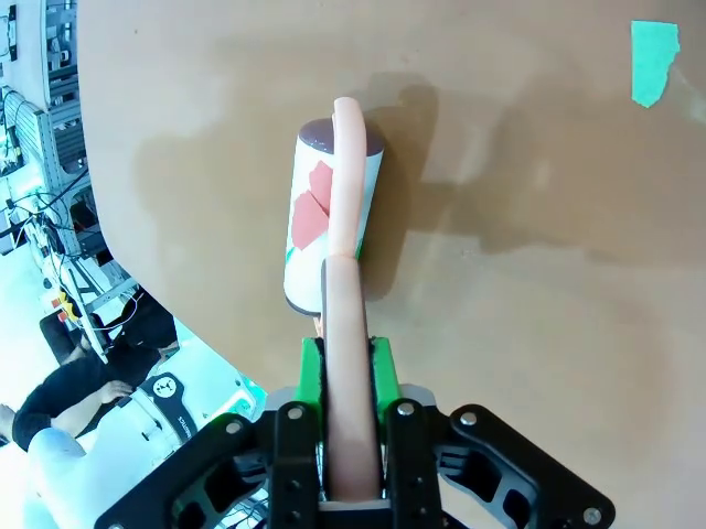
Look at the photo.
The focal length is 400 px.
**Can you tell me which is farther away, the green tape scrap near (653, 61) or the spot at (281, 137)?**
The spot at (281, 137).

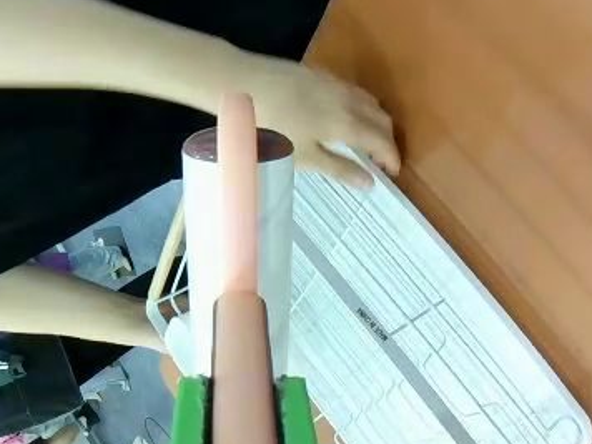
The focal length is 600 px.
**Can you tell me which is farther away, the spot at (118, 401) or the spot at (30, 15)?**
The spot at (118, 401).

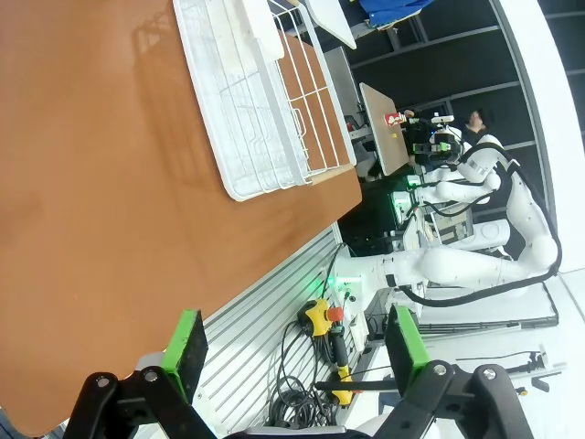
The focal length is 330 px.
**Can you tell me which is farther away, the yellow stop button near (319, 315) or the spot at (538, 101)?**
The spot at (538, 101).

